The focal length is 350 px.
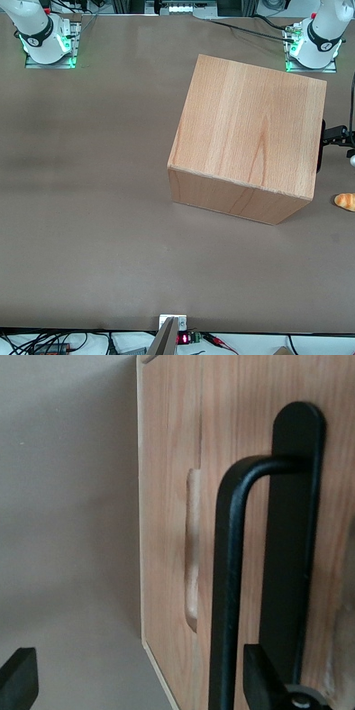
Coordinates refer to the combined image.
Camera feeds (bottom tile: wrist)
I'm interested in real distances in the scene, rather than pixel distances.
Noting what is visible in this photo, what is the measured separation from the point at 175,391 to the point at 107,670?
1.122ft

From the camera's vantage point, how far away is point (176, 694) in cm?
31.9

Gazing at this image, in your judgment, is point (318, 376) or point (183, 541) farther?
point (183, 541)

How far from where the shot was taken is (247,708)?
0.672 feet

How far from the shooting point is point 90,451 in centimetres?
36.5

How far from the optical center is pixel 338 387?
0.13 meters

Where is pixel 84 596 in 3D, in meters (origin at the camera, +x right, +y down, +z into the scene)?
(-0.108, 0.074, 0.403)

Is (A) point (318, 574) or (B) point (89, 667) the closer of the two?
(A) point (318, 574)

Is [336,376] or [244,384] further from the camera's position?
[244,384]

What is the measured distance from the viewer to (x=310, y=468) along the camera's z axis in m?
0.14

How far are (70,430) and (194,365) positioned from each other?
0.554 feet

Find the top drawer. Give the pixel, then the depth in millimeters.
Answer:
(170, 527), 306 millimeters

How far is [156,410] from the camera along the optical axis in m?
0.32

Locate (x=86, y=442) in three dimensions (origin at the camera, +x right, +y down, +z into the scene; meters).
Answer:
(-0.096, -0.094, 0.361)

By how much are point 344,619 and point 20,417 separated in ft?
1.08

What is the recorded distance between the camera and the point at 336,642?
0.14m

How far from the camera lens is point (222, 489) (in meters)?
0.15

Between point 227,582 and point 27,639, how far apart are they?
0.33 m
